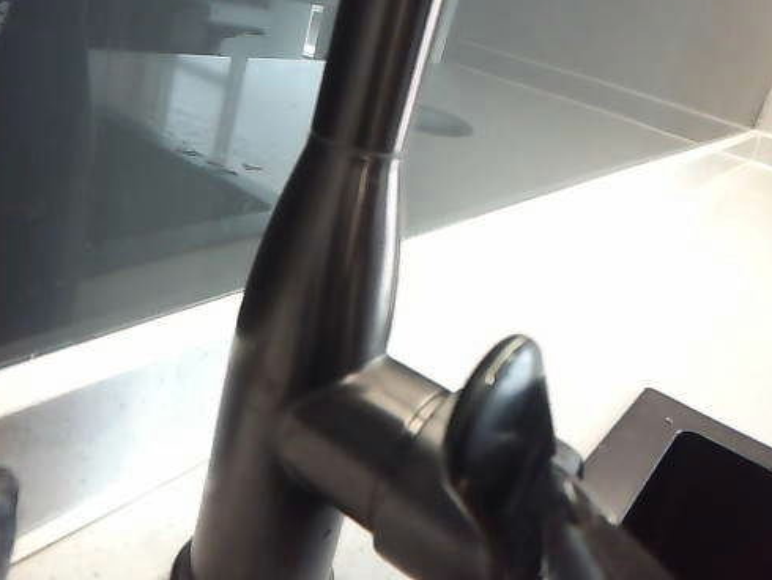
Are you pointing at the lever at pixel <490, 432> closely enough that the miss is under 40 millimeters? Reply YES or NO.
YES
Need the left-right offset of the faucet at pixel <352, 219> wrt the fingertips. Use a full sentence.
The lateral move that lines the hand up with the faucet at pixel <352, 219> is 10 millimeters to the right.
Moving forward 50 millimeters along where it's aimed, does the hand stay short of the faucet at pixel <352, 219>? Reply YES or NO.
YES
